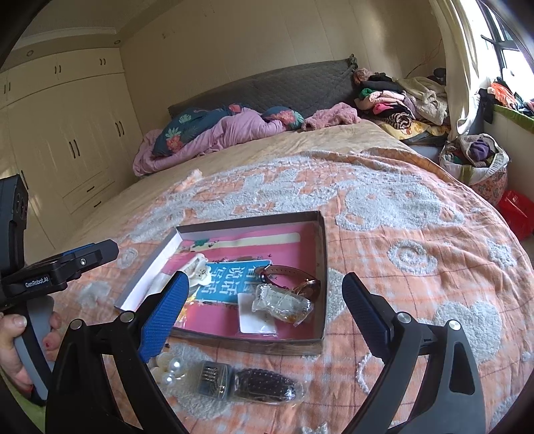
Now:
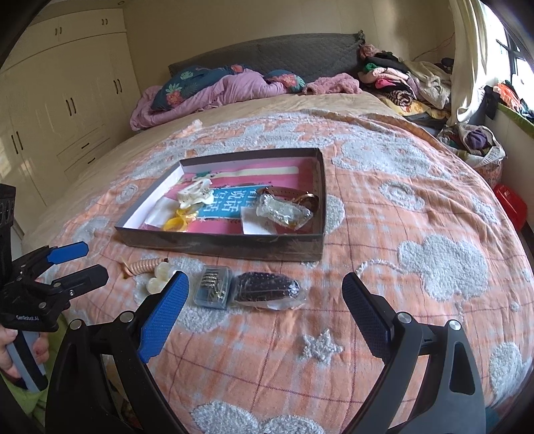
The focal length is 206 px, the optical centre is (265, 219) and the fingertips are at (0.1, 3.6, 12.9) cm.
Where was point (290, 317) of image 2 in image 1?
[289, 409]
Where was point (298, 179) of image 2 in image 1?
[299, 249]
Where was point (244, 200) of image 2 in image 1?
[242, 280]
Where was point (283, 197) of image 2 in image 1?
[283, 278]
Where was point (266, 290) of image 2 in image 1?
[263, 394]
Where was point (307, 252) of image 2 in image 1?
[307, 351]
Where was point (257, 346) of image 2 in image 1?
out of view
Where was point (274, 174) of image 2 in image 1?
[273, 244]
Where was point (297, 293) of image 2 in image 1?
[294, 396]
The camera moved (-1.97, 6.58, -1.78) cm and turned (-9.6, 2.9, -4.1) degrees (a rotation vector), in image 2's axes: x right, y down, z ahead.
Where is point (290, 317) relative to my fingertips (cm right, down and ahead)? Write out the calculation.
Match in image 1: (289, 409)
Lens distortion: too large to triangulate
Depth ≈ 17.4 cm
Right of the camera ≈ 2.3 cm
Down from the camera ≈ 9.1 cm
From the fingertips = (right, down, depth) − fingertips = (2.3, 9.1, 17.4) − (0.1, 3.6, 12.9) = (2.2, 5.5, 4.5) cm
Would closing now pinch that exact spot? no
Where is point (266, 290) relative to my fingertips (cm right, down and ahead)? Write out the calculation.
Match in image 1: (263, 394)
Lens distortion: too large to triangulate
Depth ≈ 17.6 cm
Right of the camera ≈ 0.1 cm
Down from the camera ≈ 6.3 cm
From the fingertips = (right, down, depth) − fingertips = (0.1, 6.3, 17.6) − (0.1, 3.6, 12.9) = (0.0, 2.7, 4.7) cm
Would closing now pinch that exact spot? no
